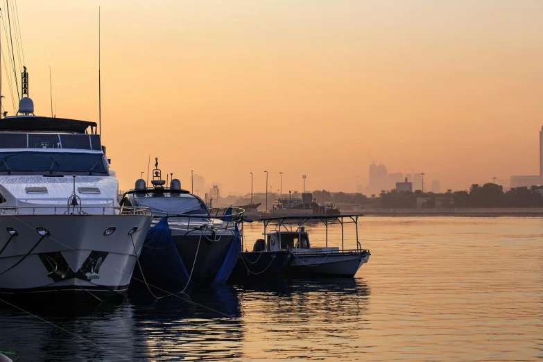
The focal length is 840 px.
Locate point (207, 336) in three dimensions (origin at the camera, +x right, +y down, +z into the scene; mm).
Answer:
(-1902, 4642, 25016)

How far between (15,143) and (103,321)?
11460mm

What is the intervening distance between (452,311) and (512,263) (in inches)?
1114

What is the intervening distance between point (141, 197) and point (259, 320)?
15.3 meters

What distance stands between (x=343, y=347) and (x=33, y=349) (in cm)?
843

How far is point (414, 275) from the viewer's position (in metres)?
48.1

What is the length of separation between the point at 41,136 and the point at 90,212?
7.64m

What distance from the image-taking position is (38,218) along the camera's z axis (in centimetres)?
2830

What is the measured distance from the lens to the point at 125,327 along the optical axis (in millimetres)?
26531

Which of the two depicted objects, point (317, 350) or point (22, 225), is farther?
point (22, 225)

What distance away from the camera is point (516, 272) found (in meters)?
51.0

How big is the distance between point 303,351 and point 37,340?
7.71 m

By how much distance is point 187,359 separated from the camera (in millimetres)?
21281

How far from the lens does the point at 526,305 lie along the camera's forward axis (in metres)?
33.8

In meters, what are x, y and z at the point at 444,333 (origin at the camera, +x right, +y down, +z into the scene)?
(5.34, 4.71, 25.86)

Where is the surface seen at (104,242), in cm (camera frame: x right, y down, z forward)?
(-587, 215, 2945)

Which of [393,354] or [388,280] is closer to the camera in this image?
[393,354]

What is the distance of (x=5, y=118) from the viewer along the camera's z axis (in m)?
38.1

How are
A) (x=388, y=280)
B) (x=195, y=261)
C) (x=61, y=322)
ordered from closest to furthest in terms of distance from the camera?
(x=61, y=322) < (x=195, y=261) < (x=388, y=280)

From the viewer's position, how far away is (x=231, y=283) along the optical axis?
143ft

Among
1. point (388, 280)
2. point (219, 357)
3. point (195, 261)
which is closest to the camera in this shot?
point (219, 357)

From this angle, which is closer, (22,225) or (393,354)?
(393,354)

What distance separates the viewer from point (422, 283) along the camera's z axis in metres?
43.2
